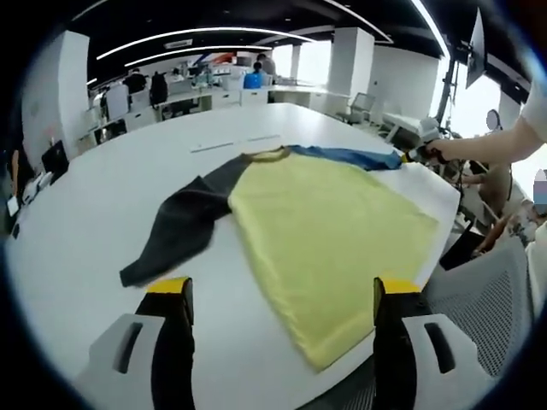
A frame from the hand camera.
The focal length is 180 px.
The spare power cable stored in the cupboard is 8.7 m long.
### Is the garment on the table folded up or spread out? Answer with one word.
Spread

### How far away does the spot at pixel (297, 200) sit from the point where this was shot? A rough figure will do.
0.32 m

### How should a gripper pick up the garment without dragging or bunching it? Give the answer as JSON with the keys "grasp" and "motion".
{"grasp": "pinch a thin fold of fabric near an edge", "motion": "lift slowly and keep the cloth from snagging on the table edge"}

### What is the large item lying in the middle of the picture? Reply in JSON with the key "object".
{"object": "long-sleeved shirt"}

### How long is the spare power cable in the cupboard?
The spare power cable is 8.7 m long.

